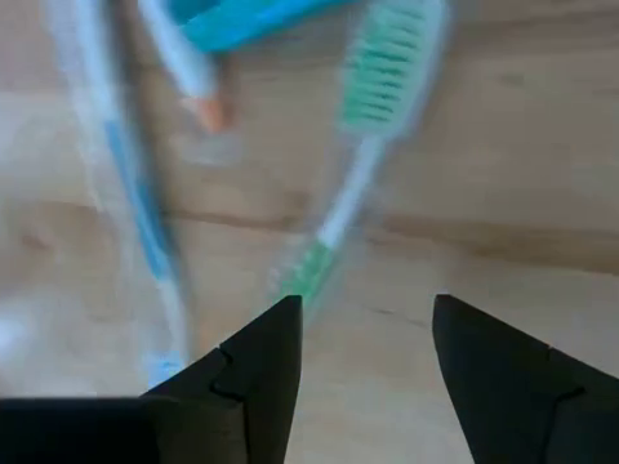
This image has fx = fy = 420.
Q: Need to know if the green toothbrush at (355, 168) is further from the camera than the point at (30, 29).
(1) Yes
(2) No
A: 2
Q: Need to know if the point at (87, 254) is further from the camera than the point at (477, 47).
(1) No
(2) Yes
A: 2
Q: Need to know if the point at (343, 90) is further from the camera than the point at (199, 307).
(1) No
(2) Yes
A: 1
